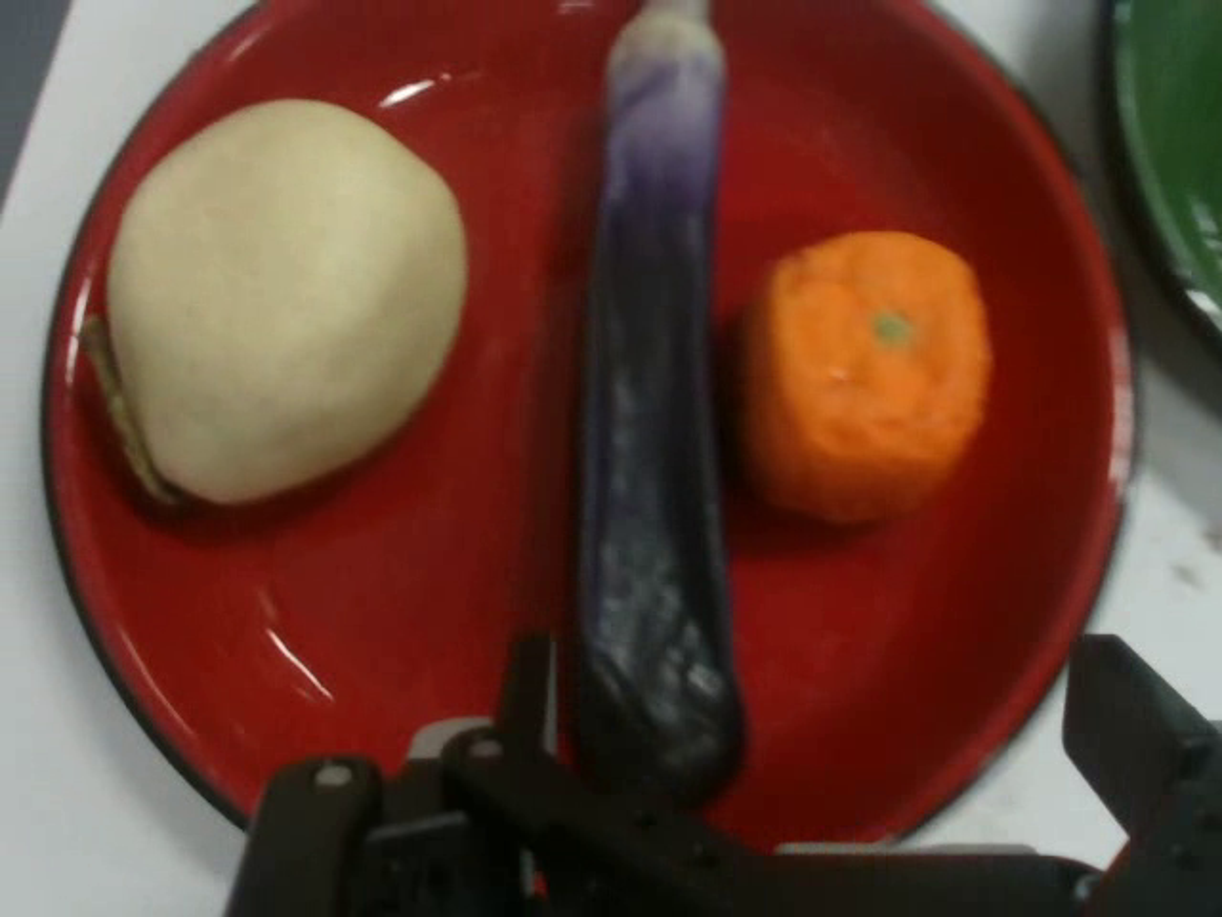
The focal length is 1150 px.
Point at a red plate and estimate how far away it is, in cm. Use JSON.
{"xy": [380, 650], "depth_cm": 28.1}
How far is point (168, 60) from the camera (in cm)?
32.1
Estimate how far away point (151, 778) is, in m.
0.277
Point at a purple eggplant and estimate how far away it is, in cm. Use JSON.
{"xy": [653, 459], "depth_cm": 25.0}
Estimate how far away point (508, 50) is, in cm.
31.2
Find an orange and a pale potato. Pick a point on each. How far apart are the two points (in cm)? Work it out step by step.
Orange: pixel (871, 373), depth ≈ 24.2 cm
Pale potato: pixel (285, 297), depth ≈ 24.3 cm
Gap across the image ≈ 12.4 cm
Depth gap = 24.3 - 24.2 = 0.1 cm
Total distance = √(gap across the image² + depth gap²) = √(12.4² + 0.1²) = 12.4 cm
